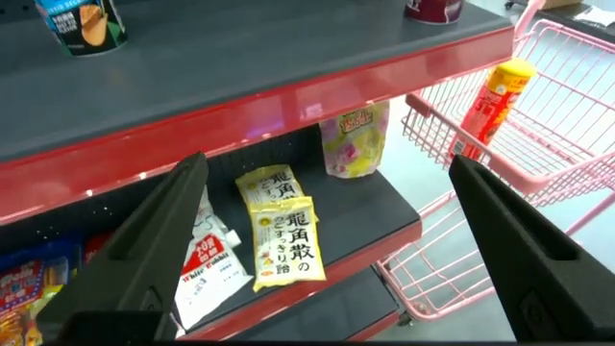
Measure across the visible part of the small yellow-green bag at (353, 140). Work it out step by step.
True span: about 15.3 cm
Edges: (322, 146), (385, 136)
Span in pixels = sqrt((385 - 322)^2 + (146 - 136)^2) = 64 px
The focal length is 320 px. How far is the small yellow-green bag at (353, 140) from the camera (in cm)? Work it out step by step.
Depth = focal length * true span / span in pixels = 320 * 15.3 / 64 = 76.5 cm
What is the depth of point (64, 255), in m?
0.587
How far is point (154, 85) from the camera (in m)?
0.282
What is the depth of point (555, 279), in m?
0.074
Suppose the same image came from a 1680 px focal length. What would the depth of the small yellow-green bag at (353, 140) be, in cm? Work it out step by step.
Depth = focal length * true span / span in pixels = 1680 * 15.3 / 64 = 401.6 cm
